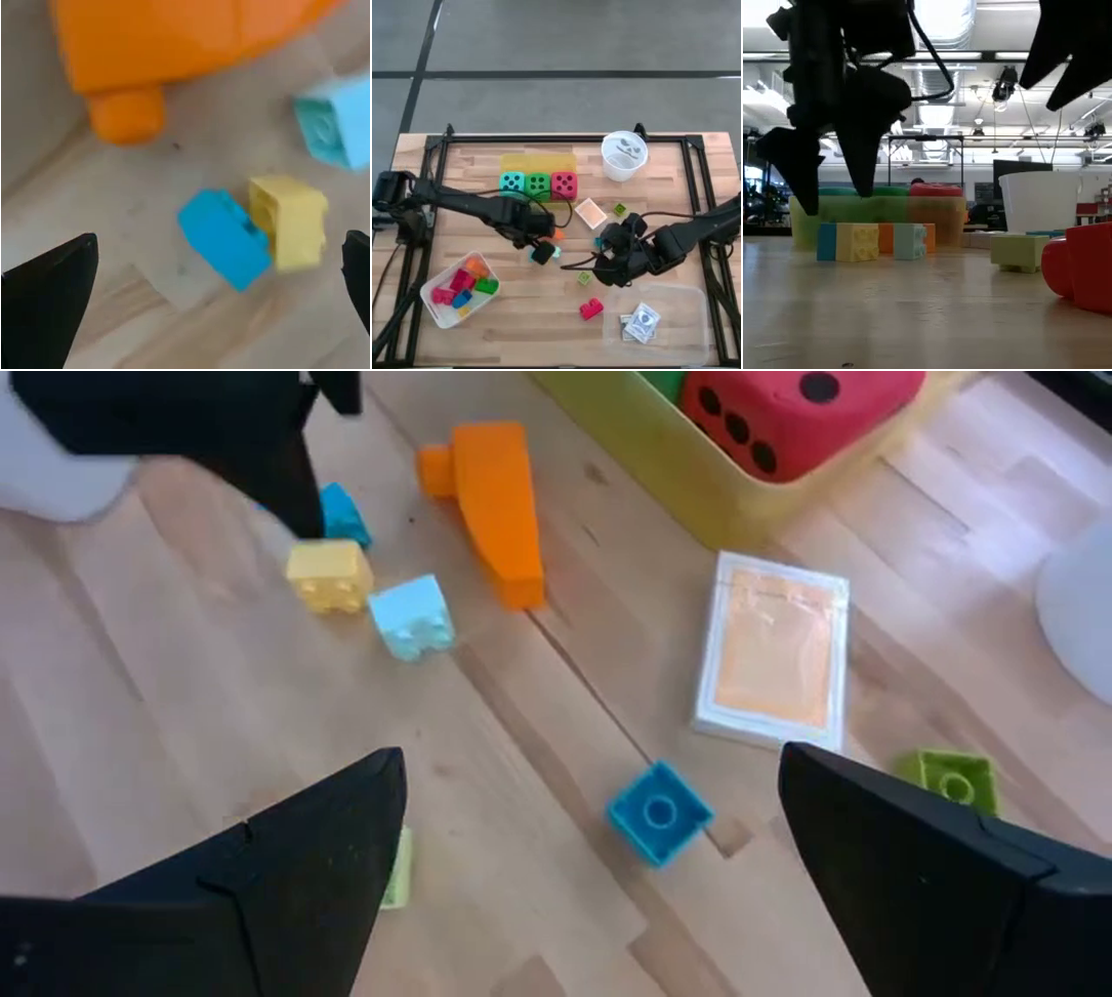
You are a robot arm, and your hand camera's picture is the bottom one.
How wide does the hand have to open to take the card @ (775,648)?
Options: 32 mm | 67 mm | 97 mm | 46 mm
67 mm
What's the camera depth reading for the card @ (775,648)?
Options: 263 mm | 151 mm | 87 mm | 458 mm
263 mm
What's the as-the-crow-flies distance from the card @ (775,648) to the green block @ (949,781)?
Options: 151 mm | 91 mm | 33 mm | 55 mm
91 mm
